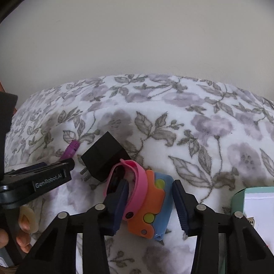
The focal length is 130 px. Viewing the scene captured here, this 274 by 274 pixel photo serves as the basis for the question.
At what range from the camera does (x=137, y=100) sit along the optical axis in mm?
246

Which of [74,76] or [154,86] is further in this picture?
[74,76]

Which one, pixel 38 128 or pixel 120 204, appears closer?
pixel 120 204

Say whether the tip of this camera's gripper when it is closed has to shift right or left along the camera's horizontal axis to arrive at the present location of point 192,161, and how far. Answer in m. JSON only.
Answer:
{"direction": "right", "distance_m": 0.058}

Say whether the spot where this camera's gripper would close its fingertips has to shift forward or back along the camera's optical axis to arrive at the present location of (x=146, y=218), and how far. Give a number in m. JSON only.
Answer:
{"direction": "back", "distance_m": 0.019}

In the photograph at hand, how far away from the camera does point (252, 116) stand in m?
0.173

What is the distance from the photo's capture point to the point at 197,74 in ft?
0.887

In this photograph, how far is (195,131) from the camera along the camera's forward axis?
17.6 centimetres

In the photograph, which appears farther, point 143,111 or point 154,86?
point 154,86

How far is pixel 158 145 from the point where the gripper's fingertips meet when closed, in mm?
64

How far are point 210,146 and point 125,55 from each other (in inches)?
12.08

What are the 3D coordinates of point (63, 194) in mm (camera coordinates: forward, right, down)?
(156, -111, 80)

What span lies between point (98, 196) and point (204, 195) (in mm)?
128

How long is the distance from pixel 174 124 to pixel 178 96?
0.246 feet

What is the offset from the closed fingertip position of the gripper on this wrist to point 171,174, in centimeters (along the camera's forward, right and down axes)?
(2.2, 2.8, -0.3)

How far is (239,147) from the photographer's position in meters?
0.145

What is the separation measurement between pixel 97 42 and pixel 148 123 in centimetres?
30.6

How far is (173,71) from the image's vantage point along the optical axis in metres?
0.292

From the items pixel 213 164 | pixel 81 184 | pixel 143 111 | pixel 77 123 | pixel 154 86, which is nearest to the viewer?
pixel 213 164

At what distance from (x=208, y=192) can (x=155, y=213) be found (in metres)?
0.068

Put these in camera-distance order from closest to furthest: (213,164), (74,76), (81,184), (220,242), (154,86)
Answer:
1. (220,242)
2. (213,164)
3. (81,184)
4. (154,86)
5. (74,76)

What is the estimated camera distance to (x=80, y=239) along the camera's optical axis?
0.370 feet

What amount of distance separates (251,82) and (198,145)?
0.263 meters

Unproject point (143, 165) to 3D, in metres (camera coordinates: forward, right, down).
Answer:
(0.162, 0.008, 0.036)

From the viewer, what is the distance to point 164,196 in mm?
116

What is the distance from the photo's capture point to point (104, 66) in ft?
1.142

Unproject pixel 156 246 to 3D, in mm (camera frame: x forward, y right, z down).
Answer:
(99, 18, 113)
